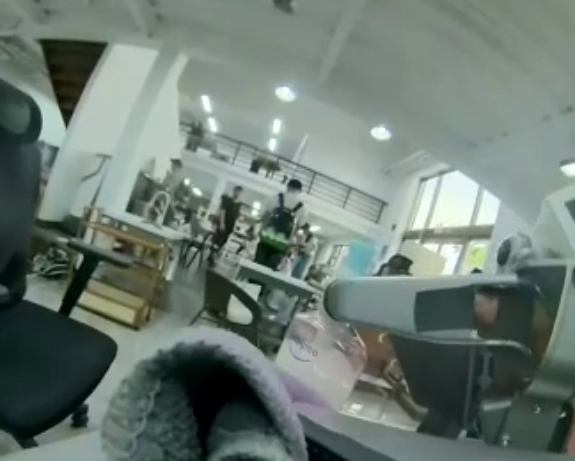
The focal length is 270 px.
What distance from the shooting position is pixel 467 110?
247.0cm

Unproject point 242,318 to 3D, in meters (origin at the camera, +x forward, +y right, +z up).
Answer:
(1.798, -0.309, -0.616)

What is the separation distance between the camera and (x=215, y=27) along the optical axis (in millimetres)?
2463

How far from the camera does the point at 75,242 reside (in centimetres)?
76.2

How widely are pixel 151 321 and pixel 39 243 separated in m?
1.530

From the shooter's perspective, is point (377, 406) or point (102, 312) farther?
point (377, 406)

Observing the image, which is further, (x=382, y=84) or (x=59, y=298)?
(x=382, y=84)

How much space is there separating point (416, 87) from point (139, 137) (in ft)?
8.914

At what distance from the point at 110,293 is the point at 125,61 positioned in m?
2.903

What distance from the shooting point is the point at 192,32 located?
2.507 meters

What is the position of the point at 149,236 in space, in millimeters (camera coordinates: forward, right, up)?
(2117, -1170, -29)

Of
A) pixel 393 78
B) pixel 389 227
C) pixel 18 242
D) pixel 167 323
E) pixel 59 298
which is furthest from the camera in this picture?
pixel 389 227

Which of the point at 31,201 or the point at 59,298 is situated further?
the point at 59,298

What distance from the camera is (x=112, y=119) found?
292.5 centimetres

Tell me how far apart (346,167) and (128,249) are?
5.115 metres

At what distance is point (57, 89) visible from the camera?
10.408 ft

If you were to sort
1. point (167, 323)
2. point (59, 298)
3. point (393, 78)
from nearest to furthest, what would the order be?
point (59, 298), point (167, 323), point (393, 78)

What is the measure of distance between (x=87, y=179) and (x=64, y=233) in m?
0.691

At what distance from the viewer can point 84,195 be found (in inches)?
103.80

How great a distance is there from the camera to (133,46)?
9.278 feet

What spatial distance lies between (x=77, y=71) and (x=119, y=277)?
3.375m

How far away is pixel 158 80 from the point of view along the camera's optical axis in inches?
95.37

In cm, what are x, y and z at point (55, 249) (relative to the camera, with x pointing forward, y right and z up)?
(200.6, -219.9, -10.8)
